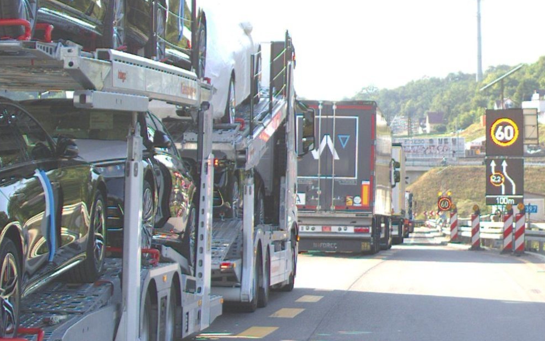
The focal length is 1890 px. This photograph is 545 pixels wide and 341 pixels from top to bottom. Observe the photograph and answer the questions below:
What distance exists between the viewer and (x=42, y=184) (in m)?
11.8

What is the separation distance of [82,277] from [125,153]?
192cm

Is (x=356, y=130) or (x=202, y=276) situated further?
(x=356, y=130)

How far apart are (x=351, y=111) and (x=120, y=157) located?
34339 mm

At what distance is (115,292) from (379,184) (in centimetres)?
3551

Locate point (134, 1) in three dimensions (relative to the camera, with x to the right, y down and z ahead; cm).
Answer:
(-104, -126, 1421)

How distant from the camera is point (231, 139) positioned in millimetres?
21302

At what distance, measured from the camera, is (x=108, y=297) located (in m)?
13.3

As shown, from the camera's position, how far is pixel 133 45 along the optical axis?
14.3 m

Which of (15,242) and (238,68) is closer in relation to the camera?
(15,242)

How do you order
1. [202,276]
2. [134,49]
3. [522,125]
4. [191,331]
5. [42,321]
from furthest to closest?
[522,125] > [202,276] > [191,331] > [134,49] > [42,321]

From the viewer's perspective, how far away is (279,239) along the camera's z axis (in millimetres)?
23644

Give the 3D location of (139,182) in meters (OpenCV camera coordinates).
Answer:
(-0.93, 0.08, 13.32)

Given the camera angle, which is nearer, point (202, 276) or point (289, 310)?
point (202, 276)

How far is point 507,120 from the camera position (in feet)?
219

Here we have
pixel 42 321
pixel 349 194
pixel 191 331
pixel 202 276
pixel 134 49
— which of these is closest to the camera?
pixel 42 321

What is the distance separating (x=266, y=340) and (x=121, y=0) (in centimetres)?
612

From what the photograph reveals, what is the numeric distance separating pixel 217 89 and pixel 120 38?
492 centimetres

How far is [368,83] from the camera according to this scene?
49.1 meters

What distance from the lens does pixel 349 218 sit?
162ft

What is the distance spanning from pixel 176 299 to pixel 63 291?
5.55ft

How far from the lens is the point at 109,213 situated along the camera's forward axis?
1373 centimetres

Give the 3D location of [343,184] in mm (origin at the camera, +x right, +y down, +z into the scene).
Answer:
(1849, 374, 49129)
